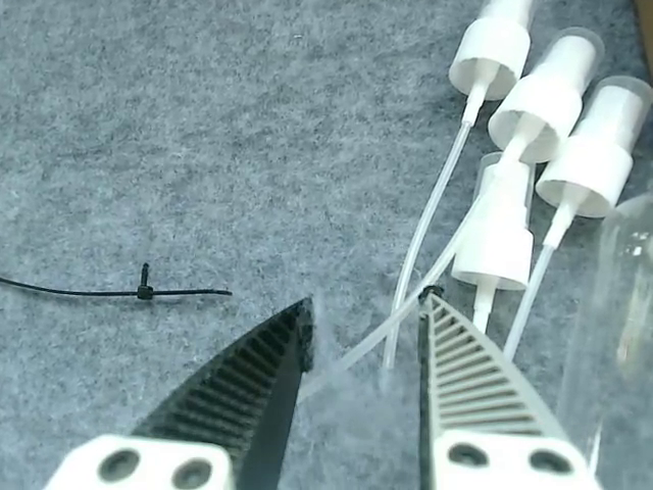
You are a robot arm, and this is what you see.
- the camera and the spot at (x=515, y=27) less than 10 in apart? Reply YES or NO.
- YES
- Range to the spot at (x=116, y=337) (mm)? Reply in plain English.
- The distance between the lens and the spot at (x=116, y=337) is 178 mm.
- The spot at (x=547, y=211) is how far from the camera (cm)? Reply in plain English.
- Seen from the camera, the spot at (x=547, y=211) lies at a depth of 15.6 cm.
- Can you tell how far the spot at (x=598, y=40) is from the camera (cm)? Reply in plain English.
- The spot at (x=598, y=40) lies at roughly 15.6 cm from the camera.
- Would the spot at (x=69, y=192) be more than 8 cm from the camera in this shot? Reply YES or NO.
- YES
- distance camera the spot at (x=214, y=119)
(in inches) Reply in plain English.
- The z-distance from the camera to the spot at (x=214, y=119) is 7.3 in.
